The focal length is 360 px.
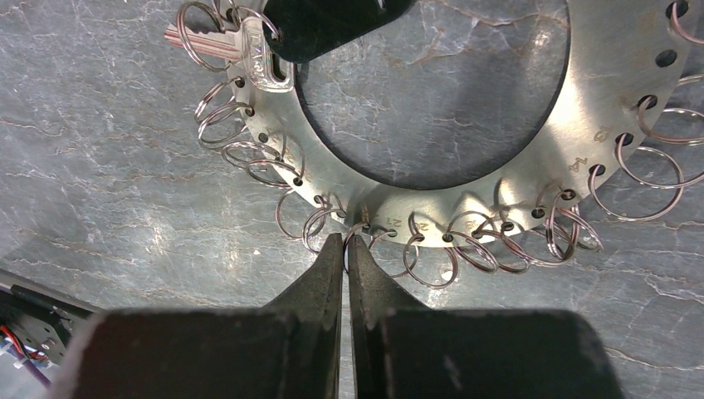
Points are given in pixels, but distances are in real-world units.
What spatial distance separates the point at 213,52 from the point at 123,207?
0.123 m

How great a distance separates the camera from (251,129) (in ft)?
0.474

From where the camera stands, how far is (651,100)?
10.0 cm

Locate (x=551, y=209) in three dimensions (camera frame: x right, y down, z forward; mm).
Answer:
(70, 3, 124)

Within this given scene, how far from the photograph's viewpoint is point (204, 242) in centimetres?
19.8

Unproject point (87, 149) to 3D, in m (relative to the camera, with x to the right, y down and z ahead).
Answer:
(-0.138, -0.027, 0.186)

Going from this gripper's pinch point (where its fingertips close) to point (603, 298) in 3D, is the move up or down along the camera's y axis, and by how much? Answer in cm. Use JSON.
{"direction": "down", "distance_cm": 2.1}

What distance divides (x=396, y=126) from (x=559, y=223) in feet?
0.223

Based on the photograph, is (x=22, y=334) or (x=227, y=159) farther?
(x=22, y=334)

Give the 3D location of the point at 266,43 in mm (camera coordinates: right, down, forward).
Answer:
(-29, -53, 121)

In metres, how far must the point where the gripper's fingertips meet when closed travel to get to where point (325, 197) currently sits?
0.021

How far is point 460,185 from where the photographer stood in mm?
132

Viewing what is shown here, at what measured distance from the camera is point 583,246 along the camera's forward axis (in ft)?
0.430

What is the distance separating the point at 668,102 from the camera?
0.100 m

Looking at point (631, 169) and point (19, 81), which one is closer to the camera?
point (631, 169)

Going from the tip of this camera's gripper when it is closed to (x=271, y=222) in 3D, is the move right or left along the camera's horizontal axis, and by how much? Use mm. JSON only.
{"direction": "left", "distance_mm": 36}

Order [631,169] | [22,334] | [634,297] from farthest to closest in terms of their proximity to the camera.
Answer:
[22,334]
[634,297]
[631,169]

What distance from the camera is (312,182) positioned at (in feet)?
0.491

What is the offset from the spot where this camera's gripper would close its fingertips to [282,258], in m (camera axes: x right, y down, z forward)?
(-0.033, 0.013, 0.036)

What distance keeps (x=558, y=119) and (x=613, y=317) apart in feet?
0.299

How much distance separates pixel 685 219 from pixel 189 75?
18.5cm

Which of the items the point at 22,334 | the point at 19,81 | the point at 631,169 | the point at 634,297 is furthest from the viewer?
the point at 22,334

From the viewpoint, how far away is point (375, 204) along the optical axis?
14.7cm

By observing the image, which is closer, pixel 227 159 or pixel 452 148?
pixel 452 148

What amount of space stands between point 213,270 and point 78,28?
0.133 metres

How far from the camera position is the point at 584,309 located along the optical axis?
14.6 cm
